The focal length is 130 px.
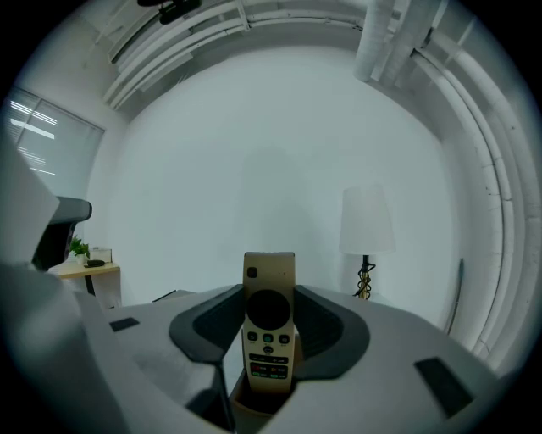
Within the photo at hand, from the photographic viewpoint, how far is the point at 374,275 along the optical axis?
1.265ft

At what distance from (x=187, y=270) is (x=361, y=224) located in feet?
2.271

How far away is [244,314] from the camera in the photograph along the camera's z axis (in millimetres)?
90

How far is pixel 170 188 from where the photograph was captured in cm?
57.6

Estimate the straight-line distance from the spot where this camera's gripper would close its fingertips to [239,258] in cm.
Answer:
39.8

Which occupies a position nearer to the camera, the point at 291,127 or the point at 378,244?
the point at 378,244

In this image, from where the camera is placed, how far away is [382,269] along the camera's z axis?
0.381 meters

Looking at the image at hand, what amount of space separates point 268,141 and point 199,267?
62.4 cm

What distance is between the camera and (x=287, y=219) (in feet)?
1.515

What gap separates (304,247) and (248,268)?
1.227 ft

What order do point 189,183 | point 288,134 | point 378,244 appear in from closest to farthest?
point 378,244 → point 288,134 → point 189,183

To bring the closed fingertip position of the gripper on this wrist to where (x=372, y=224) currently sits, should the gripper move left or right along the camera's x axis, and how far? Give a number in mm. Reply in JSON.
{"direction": "right", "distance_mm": 247}

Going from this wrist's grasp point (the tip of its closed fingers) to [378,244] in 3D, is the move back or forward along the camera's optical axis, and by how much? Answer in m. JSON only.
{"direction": "forward", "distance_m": 0.135}

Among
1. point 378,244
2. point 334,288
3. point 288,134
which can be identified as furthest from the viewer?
point 288,134

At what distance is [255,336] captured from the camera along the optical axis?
85 millimetres

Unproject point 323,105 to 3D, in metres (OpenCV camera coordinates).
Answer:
(0.257, -0.551, 0.475)

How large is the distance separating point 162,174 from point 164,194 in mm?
146

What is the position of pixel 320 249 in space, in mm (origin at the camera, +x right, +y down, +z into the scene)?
(176, 110, 431)

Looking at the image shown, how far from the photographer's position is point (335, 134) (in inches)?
17.97

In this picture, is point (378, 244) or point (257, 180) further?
point (257, 180)

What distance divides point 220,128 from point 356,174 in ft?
2.202

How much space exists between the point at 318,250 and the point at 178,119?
1.166m

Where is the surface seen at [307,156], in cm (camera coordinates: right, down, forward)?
(14.6, -24.8, 46.9)

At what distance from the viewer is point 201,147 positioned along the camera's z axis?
56.2 centimetres

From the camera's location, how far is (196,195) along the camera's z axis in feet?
1.766

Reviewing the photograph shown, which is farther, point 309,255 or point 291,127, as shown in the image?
point 291,127

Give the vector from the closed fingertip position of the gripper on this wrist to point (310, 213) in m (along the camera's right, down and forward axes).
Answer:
(0.149, -0.073, 0.343)
